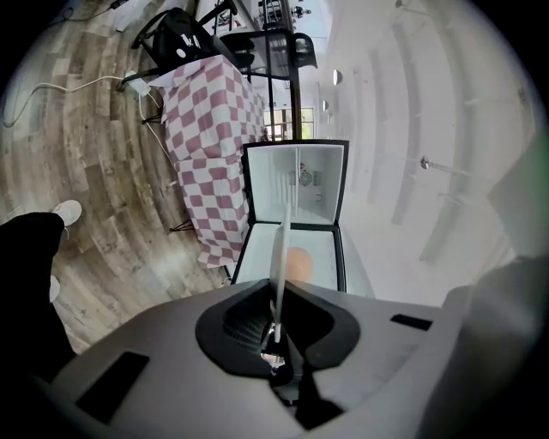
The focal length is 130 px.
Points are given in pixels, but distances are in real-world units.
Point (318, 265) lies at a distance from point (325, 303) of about 0.472 metres.
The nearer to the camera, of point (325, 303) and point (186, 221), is point (325, 303).
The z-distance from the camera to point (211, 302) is 0.066 metres.
